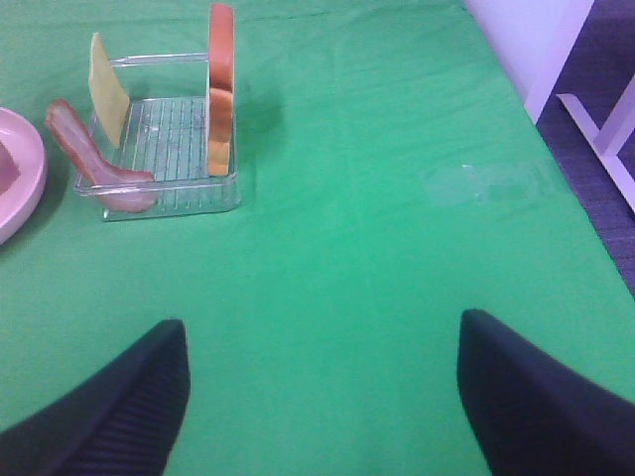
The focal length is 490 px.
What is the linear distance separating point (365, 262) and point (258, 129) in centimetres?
19.5

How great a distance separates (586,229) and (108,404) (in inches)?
17.77

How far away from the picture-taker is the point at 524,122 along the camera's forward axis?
0.531 m

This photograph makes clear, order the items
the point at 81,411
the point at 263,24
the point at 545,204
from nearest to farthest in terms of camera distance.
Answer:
the point at 81,411, the point at 545,204, the point at 263,24

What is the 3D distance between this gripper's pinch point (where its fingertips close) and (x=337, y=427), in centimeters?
23.7

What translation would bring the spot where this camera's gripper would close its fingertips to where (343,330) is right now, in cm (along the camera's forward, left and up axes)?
(25.5, -2.0, -5.2)

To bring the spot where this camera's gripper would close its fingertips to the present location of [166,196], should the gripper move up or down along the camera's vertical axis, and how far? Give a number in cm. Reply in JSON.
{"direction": "up", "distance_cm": 5.2}

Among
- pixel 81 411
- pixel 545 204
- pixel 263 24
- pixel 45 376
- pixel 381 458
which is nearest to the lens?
pixel 81 411

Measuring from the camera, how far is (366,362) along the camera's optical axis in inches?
14.18

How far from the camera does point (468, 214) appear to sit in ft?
1.473

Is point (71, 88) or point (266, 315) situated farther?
point (71, 88)

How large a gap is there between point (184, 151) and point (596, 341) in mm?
396

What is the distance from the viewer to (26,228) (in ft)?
1.416

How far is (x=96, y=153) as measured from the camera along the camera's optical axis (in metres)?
0.431

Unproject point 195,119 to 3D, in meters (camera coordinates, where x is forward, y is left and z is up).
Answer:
(0.527, 0.129, 0.107)

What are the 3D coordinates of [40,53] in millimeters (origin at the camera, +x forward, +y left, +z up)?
(596, 330, 199)

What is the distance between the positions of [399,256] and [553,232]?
0.459ft

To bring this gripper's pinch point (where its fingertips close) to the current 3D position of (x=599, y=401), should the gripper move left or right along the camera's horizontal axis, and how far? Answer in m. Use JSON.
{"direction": "right", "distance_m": 0.044}

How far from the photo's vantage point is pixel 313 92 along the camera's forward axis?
21.95 inches

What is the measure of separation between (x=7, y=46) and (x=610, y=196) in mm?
1491

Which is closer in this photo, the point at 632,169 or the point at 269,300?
the point at 269,300

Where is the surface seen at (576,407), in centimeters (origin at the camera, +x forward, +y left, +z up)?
(7.6, -4.0, -2.9)

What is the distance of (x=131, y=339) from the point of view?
369mm

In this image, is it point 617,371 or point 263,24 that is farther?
point 263,24

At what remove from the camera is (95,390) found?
0.276 ft

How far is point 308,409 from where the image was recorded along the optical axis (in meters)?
0.339

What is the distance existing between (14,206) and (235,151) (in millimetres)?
199
